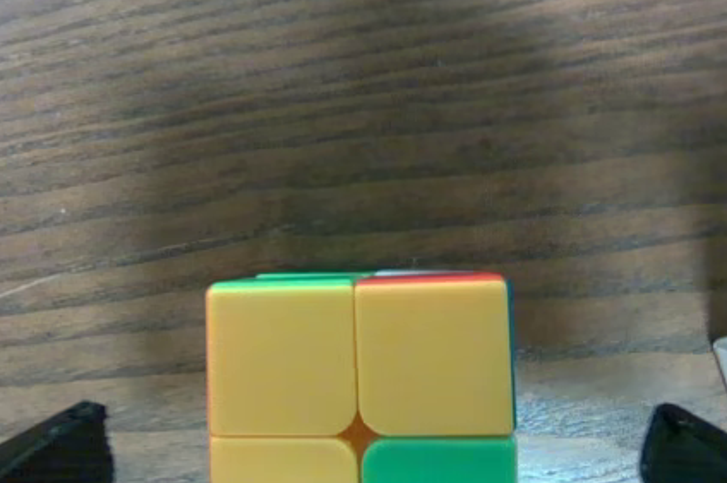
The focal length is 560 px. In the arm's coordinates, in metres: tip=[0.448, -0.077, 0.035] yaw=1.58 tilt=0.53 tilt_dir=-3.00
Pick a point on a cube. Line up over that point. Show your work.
Cube: pixel (362, 418)
Going straight down, the gripper lands at: (361, 436)
Error right in the image ~ 0.001 m
Error up in the image ~ 0.005 m
Image right, in the arm's axes = (cos(yaw), sin(yaw)) = (cos(1.58), sin(1.58)) = (-0.009, 1.000)
Image up, in the arm's axes = (-sin(yaw), cos(yaw)) = (-1.000, -0.009)
Move = error right * image right + error up * image up = 0.001 * (-0.009, 1.000) + 0.005 * (-1.000, -0.009) = (-0.005, 0.001) m
Goal = tip + move = (0.448, -0.077) + (-0.005, 0.001) = (0.443, -0.076) m
Length of the move = sqrt((-0.005)**2 + 0.001**2) = 0.005 m
Lined up already (within 0.02 m)? 0.005 < 0.02, so yes
